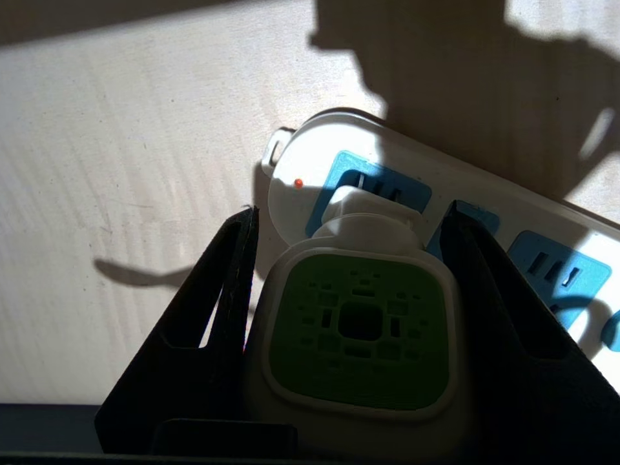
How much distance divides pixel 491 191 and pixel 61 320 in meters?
0.230

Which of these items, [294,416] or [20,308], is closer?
[294,416]

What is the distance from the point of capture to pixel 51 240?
21.4cm

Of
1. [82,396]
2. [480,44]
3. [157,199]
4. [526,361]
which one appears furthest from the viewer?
[82,396]

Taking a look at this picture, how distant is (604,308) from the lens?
16.0 centimetres

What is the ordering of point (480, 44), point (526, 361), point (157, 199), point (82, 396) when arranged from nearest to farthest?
point (526, 361)
point (480, 44)
point (157, 199)
point (82, 396)

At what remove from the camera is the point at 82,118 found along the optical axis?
18.5 centimetres

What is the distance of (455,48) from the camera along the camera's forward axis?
0.153 m

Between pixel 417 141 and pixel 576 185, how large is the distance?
2.60 inches

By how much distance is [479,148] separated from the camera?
0.545 ft

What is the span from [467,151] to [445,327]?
10.7 cm

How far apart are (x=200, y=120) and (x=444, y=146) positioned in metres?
0.101

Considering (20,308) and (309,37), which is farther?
(20,308)

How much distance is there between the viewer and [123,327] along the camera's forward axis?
23.0cm

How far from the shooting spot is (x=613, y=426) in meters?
0.062

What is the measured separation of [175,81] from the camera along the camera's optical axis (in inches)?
6.75

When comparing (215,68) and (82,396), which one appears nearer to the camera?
(215,68)

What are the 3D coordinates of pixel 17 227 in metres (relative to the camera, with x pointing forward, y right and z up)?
(0.213, -0.149, 0.002)

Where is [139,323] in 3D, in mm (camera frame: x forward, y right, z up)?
(228, -93, -50)

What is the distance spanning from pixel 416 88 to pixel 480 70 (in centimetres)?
2.4

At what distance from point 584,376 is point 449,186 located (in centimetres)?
8.7

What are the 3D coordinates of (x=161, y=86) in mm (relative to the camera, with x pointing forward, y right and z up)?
(173, -61, 60)

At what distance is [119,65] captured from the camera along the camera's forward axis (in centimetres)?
17.1
